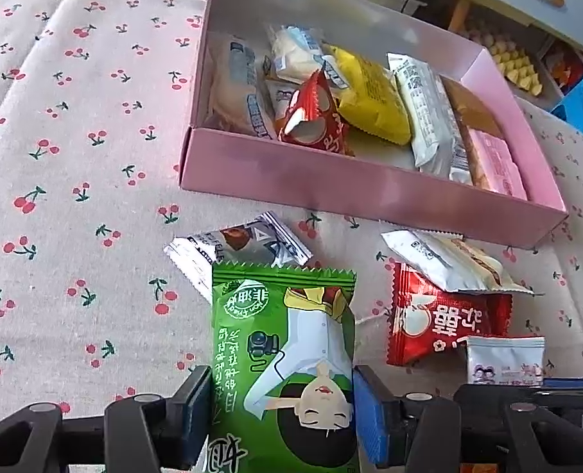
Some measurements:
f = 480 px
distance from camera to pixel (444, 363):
23.9 centimetres.
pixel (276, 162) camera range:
23.5 centimetres.
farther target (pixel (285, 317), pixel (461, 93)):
Pixel (461, 93).
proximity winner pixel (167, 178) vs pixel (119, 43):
Pixel (167, 178).
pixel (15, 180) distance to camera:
22.1 centimetres.
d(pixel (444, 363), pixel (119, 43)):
29.4 centimetres.
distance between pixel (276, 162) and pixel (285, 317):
11.0 centimetres.
